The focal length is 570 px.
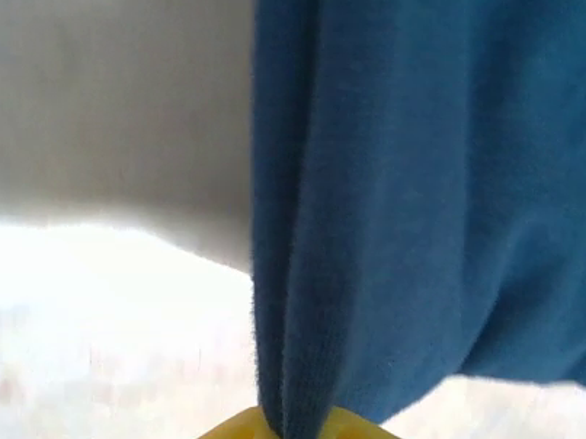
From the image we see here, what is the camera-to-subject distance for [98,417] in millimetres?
135

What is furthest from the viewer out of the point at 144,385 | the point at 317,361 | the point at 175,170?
the point at 144,385

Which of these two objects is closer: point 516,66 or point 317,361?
point 317,361

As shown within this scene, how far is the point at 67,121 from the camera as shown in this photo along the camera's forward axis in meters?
0.10

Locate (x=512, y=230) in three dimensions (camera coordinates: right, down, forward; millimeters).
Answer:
(59, 3, 152)

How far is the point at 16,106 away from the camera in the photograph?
0.320 feet

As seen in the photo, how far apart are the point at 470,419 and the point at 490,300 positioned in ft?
0.24

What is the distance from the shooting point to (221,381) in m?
0.15

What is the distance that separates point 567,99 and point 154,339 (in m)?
0.12

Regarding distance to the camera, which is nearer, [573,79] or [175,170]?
[175,170]

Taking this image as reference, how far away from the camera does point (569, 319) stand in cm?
17.9

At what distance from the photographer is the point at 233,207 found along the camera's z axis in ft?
0.41

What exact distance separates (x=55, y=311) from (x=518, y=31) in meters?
0.12

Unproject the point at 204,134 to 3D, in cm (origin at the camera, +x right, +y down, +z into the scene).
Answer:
(-1.8, -1.7, 11.5)

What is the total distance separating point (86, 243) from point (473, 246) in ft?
0.32

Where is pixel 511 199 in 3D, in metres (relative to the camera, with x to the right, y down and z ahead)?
(0.057, -0.005, 0.149)

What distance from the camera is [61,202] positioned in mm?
108

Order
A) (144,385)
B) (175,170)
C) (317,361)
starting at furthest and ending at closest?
(144,385) > (175,170) > (317,361)

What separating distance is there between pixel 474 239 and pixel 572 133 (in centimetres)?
4.0

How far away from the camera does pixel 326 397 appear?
0.09 meters

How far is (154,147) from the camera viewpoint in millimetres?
112

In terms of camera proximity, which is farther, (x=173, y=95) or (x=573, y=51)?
(x=573, y=51)

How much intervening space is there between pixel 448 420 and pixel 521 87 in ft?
0.40
